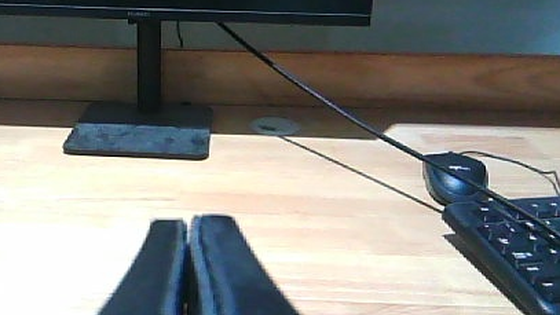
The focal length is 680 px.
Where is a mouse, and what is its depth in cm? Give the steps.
Pixel: (453, 183)
Endpoints: (426, 181), (485, 171)
Apparent span = sqrt((485 - 426)^2 + (181 - 171)^2) = 60 px
Real span: about 6.1 cm
Distance = focal length * real span / apparent span = 680 * 6.1 / 60 = 69.1 cm
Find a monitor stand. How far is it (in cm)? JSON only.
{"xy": [139, 134], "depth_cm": 85.8}
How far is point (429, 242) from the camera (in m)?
0.64
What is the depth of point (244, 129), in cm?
90.2
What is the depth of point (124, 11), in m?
0.81
